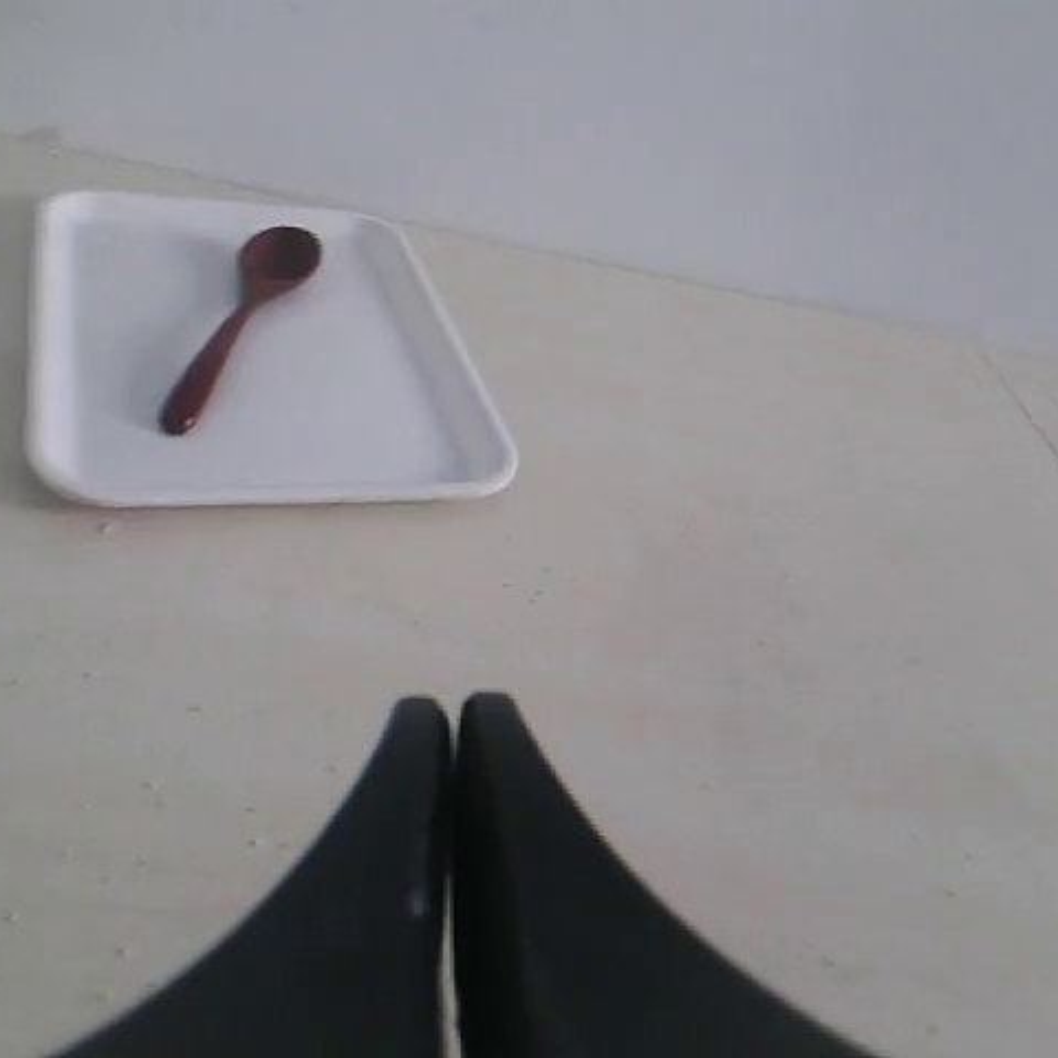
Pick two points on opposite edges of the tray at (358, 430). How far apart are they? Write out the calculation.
True size ~ 19.7 cm
Opposite edges: (29, 348), (463, 348)
Size in pixels = 463 - 29 = 434 px
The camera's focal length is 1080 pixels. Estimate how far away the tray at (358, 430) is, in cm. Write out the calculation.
Distance from the camera = focal length * true size / size in pixels = 1080 * 19.7 / 434 = 49.0 cm
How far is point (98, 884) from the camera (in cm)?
28.5
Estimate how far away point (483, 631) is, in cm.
39.0
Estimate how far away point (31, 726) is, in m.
0.319
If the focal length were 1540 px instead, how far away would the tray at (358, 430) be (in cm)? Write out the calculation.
Distance from the camera = focal length * true size / size in pixels = 1540 * 19.7 / 434 = 69.9 cm
